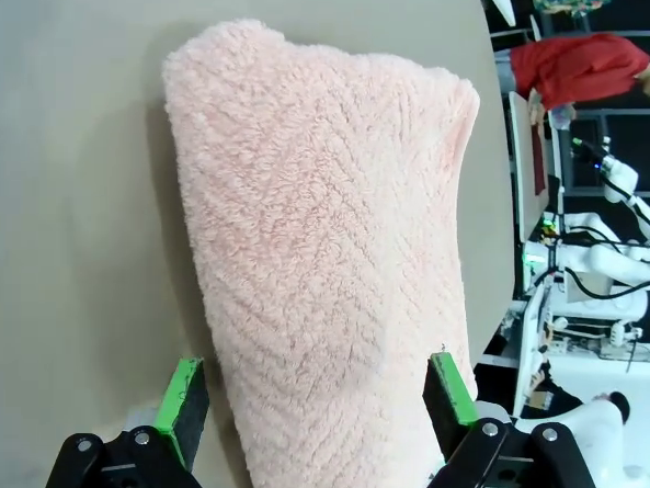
What's the depth of the point at 248,330 in this frame?
[A] 18 inches [B] 9 inches [C] 5 inches
-> C
From where this photo was taken, how far away is the point at 613,181?
[A] 51 inches [B] 108 inches
-> A
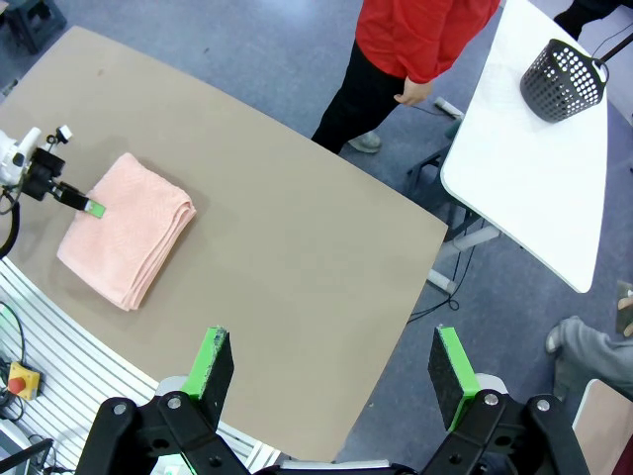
What's the depth of the point at 450,86 in this frame?
[A] 80 inches [B] 164 inches [C] 333 inches
-> A
From where this photo was taken, how far away is the point at 587,297?
[A] 73 inches [B] 329 inches [C] 155 inches
-> A
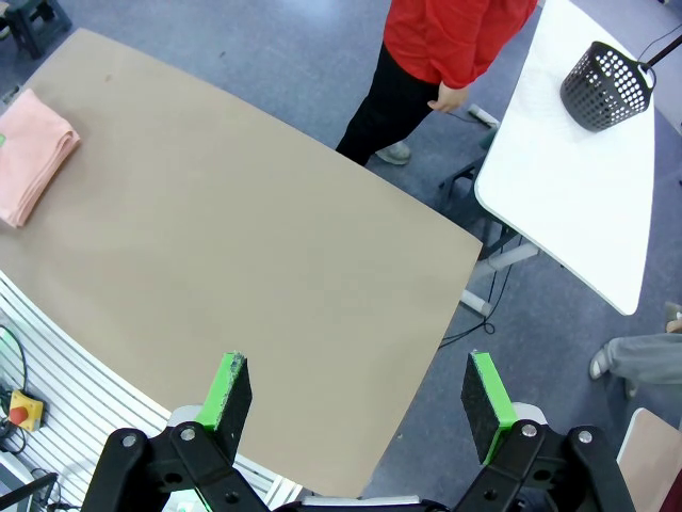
What's the depth of the point at 508,63 in this frame?
[A] 10 inches [B] 84 inches [C] 41 inches [D] 20 inches
-> B
From where this photo was taken, how far away is the point at 533,372?
[A] 24 inches [B] 66 inches [C] 40 inches
-> B
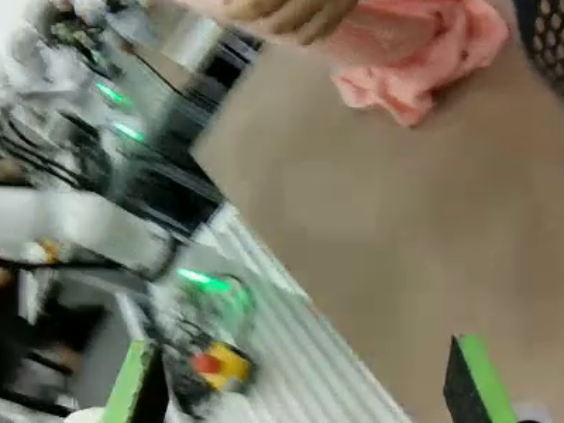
What's the depth of the point at 247,155 in this frame?
[A] 41 inches [B] 69 inches
-> A
From where this photo was taken, how far away is the point at 241,320?
[A] 42 inches [B] 66 inches [C] 106 inches [D] 26 inches
-> A
